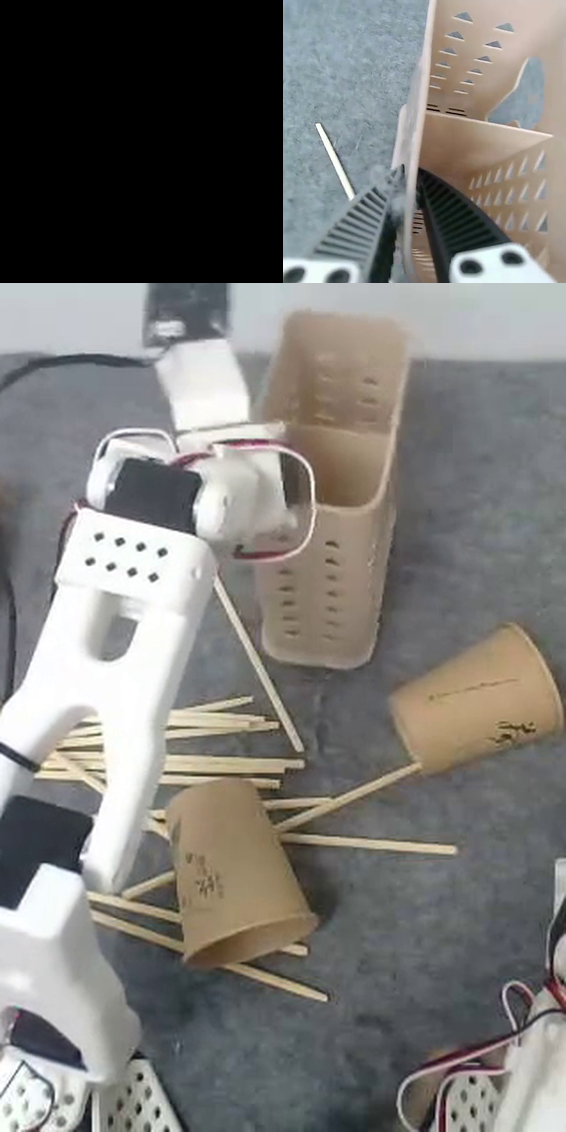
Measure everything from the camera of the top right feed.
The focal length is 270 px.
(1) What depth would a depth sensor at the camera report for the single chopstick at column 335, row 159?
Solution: Looks like 23.4 cm.
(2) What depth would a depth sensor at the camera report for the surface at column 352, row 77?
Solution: Looks like 24.7 cm.
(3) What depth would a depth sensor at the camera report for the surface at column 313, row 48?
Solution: Looks like 24.4 cm.
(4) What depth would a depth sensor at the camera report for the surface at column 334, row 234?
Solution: Looks like 8.9 cm.
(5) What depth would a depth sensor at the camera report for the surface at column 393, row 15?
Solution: Looks like 27.2 cm.
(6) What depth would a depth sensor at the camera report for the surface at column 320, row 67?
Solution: Looks like 24.2 cm.
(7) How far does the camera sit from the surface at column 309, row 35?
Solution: 24.5 cm, roughly.
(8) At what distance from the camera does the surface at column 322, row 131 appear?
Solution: Roughly 23.3 cm from the viewpoint.
